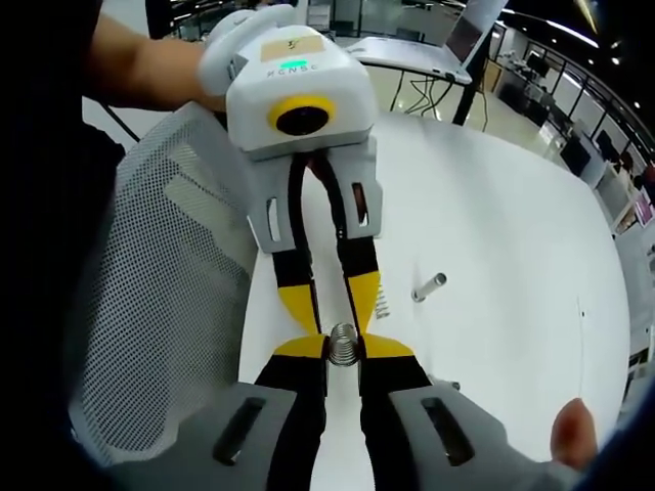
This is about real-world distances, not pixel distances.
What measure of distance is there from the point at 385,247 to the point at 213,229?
0.211m

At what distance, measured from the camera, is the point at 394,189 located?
30.0 cm

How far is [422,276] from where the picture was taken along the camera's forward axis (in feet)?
0.774

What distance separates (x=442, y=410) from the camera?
0.043m

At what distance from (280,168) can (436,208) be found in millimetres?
244

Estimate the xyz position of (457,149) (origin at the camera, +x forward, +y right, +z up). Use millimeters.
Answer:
(368, 253, 193)

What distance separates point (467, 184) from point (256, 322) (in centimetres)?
37.8

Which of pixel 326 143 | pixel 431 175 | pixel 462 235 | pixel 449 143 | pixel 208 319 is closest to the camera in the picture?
pixel 326 143

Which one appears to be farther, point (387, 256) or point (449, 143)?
point (449, 143)

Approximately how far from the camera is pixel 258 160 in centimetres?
11.6

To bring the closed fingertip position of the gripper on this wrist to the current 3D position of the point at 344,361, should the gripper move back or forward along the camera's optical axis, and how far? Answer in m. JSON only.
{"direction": "back", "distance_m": 0.020}

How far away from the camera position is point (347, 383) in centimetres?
18.0

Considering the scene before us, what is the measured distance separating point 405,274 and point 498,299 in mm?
141

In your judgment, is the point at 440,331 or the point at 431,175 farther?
the point at 431,175

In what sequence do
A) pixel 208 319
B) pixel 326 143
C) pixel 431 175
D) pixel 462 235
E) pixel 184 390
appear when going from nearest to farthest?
pixel 326 143 < pixel 184 390 < pixel 208 319 < pixel 462 235 < pixel 431 175

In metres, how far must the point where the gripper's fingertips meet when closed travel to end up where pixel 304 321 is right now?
0.027

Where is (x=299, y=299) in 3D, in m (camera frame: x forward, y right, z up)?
(0.130, -0.022, -0.034)

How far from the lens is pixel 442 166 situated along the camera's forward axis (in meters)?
0.335

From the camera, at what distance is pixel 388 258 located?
0.811ft

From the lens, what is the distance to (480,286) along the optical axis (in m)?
0.229

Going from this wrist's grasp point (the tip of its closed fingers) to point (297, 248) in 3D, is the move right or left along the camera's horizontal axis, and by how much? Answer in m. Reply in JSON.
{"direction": "left", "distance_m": 0.026}

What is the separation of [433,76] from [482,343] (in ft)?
1.375

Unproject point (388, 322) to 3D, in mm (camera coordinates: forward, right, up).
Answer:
(211, 55, -82)

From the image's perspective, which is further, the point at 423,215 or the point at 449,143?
the point at 449,143

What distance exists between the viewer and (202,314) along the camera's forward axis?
20.7 cm

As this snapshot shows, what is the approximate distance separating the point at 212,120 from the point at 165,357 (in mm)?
256

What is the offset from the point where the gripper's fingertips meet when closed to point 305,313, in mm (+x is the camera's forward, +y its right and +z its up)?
(6, -23, 18)
